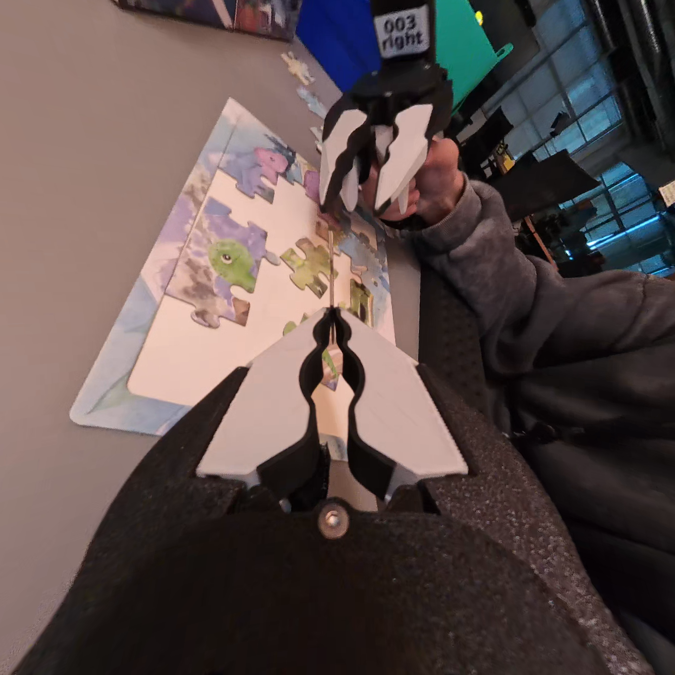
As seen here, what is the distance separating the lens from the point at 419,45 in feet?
0.740

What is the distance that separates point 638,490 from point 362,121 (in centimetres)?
43.7

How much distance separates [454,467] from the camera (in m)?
0.065

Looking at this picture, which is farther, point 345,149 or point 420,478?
point 345,149

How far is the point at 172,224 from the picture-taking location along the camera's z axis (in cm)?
17.5

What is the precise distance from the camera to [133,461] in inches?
4.69

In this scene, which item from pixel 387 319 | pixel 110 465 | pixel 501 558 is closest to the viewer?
pixel 501 558

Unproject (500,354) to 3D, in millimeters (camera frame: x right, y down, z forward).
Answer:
(286, 31, 499)

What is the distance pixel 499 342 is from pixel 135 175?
1.751ft

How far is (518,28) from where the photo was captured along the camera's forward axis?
4.313m

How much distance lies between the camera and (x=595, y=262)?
4039 mm

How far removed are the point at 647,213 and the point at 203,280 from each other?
7569mm

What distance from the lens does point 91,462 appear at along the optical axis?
0.362 ft

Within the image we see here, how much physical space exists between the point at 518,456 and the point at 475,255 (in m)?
0.369

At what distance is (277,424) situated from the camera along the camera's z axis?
0.074 meters

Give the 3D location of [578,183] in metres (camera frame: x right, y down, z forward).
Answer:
(0.902, -0.575, 1.058)

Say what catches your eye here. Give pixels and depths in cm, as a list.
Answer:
- board (153, 365): 13.8 cm
- grey sleeve (511, 292): 43.2 cm
- green bin (464, 47): 108.1 cm
- blue bin (328, 36): 44.4 cm

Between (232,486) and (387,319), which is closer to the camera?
(232,486)
